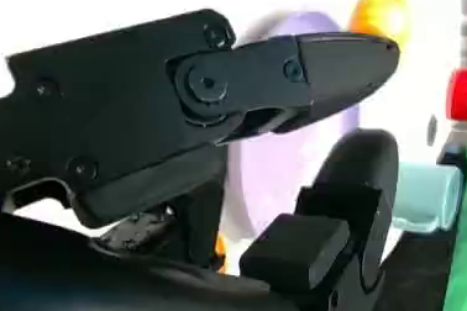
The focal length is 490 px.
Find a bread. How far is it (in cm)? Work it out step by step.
Pixel: (379, 14)
Edge pixels: (356, 4), (410, 26)
Size in pixels = sqrt((410 - 356)^2 + (26 - 4)^2) = 58 px
Physical size: about 5.7 cm
Depth = focal length * physical size / size in pixels = 490 * 5.7 / 58 = 48.2 cm
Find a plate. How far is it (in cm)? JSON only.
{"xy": [271, 183], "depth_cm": 39.2}
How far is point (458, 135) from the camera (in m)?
2.046
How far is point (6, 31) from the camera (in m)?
0.198
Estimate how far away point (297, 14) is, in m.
0.354
